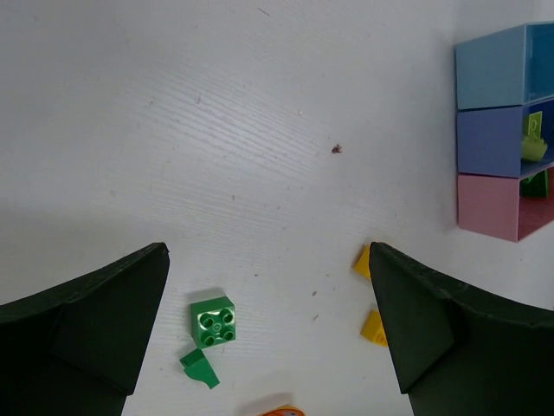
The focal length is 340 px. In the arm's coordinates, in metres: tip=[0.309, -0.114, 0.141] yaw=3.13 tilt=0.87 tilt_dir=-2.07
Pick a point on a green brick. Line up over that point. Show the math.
Green brick: at (212, 316)
Where the gripper would land: (190, 212)
Offset right in the picture ≈ 0.009 m
Offset up in the picture ≈ -0.081 m
Picture right, in the arm's axes = (cos(yaw), sin(yaw)) = (cos(3.13), sin(3.13)) = (-1.000, 0.012)
Picture up, in the arm's axes = (-sin(yaw), cos(yaw)) = (-0.012, -1.000)
Move = offset right × picture right + offset up × picture up = 0.009 × (-1.000, 0.012) + (-0.081) × (-0.012, -1.000) = (-0.008, 0.081) m
Goal = tip + move = (0.309, -0.114) + (-0.008, 0.081) = (0.301, -0.033) m
Length of the move = √((-0.008)² + 0.081²) = 0.081 m
Lined up before the move (within 0.02 m)? 0.081 ≥ 0.02, so no
